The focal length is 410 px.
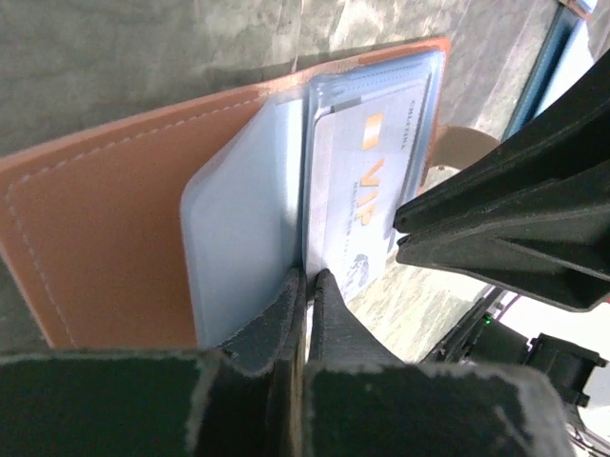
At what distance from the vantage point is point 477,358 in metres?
0.479

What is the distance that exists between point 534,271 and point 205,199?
135mm

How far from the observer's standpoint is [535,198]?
0.436ft

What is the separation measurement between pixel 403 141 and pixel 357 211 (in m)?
0.034

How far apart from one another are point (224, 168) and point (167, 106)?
0.067ft

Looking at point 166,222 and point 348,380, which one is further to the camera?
point 166,222

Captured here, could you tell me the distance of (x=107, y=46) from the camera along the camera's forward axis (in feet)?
0.251

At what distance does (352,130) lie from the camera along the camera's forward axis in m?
0.133

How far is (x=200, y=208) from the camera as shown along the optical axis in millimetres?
102

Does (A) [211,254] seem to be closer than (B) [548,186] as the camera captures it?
Yes

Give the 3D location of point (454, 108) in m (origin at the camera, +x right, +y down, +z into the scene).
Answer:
(0.073, -0.059, 0.197)

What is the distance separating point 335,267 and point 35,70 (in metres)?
0.112

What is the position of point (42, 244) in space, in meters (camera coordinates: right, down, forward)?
(-0.049, 0.003, 0.080)

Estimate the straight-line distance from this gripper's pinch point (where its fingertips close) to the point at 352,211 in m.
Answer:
0.028

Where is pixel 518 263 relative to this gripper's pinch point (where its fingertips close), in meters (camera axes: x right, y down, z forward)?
(0.082, -0.004, 0.010)

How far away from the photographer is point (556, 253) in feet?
0.472

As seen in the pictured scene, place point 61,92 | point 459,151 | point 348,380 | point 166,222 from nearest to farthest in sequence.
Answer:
1. point 348,380
2. point 61,92
3. point 166,222
4. point 459,151

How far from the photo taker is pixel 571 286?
0.159m

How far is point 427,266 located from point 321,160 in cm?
6.8

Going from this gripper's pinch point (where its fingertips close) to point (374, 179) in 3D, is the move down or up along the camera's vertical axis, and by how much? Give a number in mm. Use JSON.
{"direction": "up", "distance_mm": 37}

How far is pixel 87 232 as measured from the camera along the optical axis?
8.6cm

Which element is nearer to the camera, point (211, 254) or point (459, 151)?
point (211, 254)

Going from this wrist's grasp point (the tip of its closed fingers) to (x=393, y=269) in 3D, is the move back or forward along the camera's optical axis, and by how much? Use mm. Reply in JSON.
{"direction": "forward", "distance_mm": 81}

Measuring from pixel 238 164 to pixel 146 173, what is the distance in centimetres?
2.4

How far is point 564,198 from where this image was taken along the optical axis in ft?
0.412

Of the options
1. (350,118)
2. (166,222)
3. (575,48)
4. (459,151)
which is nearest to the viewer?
(166,222)

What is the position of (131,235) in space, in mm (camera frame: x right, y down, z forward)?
(-39, 2, 94)
